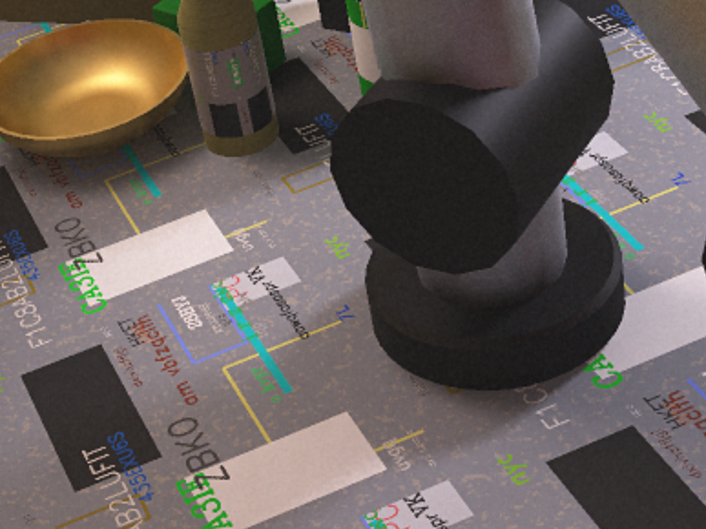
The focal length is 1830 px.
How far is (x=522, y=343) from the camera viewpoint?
939 millimetres

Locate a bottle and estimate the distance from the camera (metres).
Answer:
(225, 55), 1.121 metres

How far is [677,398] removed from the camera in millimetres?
939

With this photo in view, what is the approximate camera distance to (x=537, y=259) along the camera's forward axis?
3.115 ft

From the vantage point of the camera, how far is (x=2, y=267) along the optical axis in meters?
1.110

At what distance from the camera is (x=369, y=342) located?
3.302 feet

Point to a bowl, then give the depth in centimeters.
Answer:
(84,86), 125.2 centimeters

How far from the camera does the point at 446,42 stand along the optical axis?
2.837 ft
